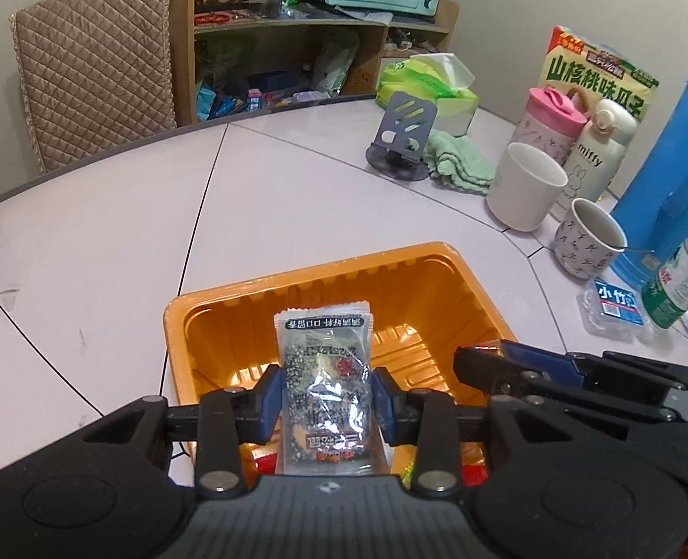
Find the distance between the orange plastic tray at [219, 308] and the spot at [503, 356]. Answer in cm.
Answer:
The distance of the orange plastic tray at [219, 308] from the spot at [503, 356] is about 16.3 centimetres.
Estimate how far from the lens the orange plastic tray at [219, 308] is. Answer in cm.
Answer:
In this image, the depth of the orange plastic tray at [219, 308] is roughly 21.8 centimetres.
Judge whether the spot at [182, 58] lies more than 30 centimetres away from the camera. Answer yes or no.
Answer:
yes
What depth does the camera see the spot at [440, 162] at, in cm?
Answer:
From the viewpoint of this photo, the spot at [440, 162] is 43.0 centimetres away.
